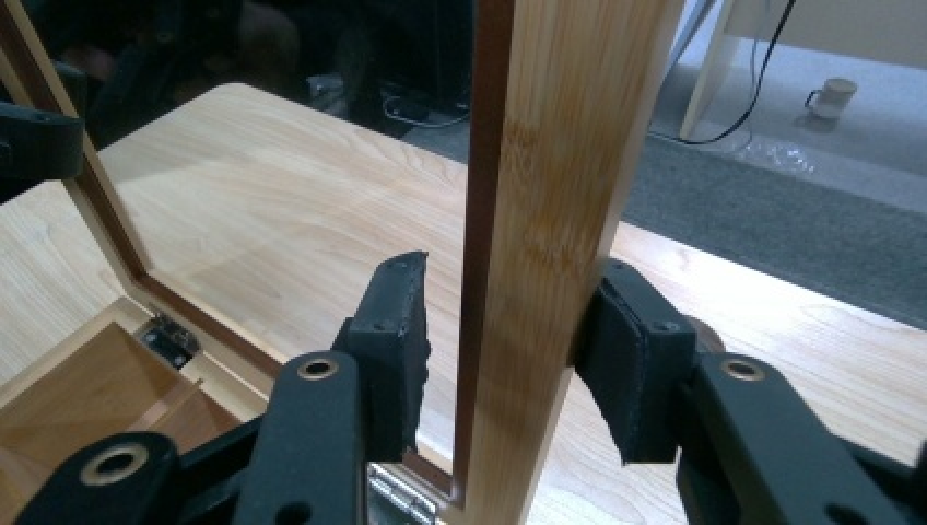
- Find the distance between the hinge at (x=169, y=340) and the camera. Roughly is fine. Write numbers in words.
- twenty-three centimetres
